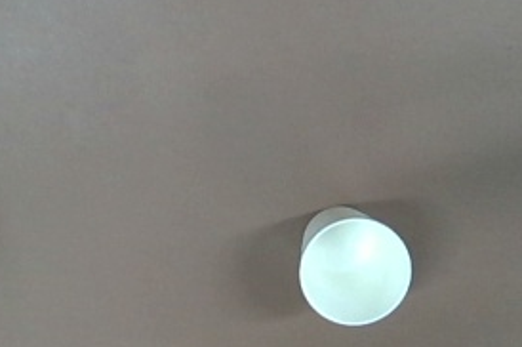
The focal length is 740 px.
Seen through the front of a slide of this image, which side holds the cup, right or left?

right

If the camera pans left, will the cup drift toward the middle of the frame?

no

